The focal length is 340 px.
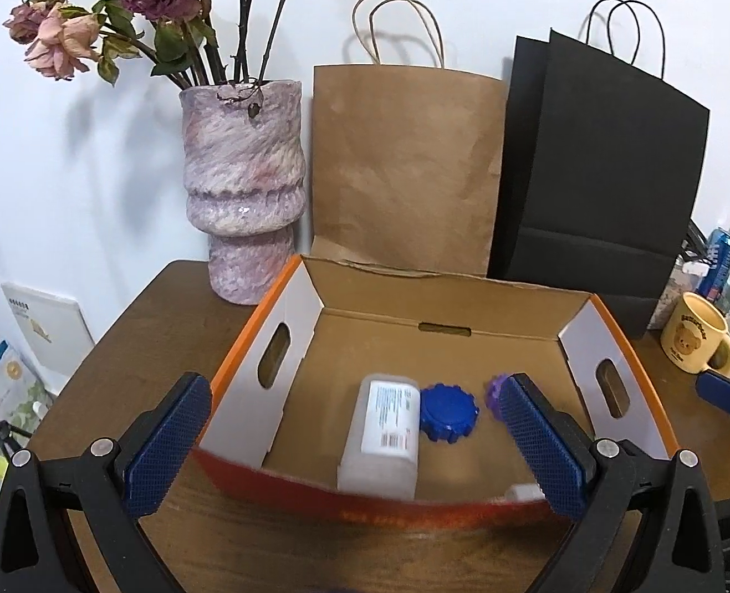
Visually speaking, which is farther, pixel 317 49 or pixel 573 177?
pixel 317 49

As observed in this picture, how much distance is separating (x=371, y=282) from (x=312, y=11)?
1.030ft

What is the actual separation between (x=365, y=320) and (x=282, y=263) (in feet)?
0.358

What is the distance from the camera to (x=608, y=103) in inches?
8.85

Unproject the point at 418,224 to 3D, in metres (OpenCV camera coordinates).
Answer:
(0.055, -0.074, 0.344)

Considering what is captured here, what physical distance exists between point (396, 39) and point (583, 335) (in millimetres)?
379

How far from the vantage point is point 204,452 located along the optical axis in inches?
5.95

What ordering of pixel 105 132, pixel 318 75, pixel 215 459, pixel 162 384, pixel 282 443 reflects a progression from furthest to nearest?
1. pixel 105 132
2. pixel 318 75
3. pixel 162 384
4. pixel 282 443
5. pixel 215 459

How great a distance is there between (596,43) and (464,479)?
1.615 ft

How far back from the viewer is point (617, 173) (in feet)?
0.848

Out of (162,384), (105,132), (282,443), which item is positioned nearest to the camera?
(282,443)

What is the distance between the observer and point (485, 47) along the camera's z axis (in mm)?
290

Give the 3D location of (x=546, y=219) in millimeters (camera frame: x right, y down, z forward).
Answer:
(177, -72, 293)

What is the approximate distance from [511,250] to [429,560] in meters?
0.279

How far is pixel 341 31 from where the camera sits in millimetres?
292

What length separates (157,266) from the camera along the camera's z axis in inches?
18.80

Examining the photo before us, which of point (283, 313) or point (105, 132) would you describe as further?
point (105, 132)

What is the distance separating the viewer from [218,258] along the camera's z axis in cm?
34.2

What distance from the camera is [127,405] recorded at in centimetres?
23.5

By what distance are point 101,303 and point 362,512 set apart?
0.662m

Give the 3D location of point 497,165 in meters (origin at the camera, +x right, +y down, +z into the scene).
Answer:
(0.138, -0.133, 0.315)

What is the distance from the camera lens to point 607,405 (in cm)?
24.0
